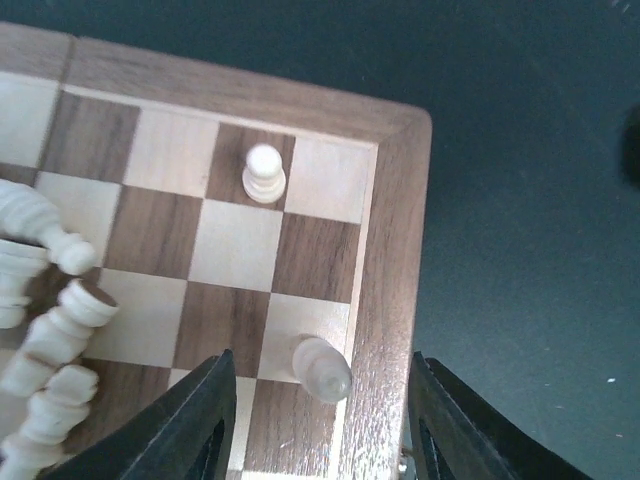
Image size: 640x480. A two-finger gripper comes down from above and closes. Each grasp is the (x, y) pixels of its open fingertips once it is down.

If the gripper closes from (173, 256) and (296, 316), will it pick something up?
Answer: No

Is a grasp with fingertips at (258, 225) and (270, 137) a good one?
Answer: Yes

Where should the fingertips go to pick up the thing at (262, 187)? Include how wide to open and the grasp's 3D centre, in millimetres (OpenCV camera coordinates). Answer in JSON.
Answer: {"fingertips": [[214, 180], [315, 181]], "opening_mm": 36, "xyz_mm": [-20, -22, 142]}

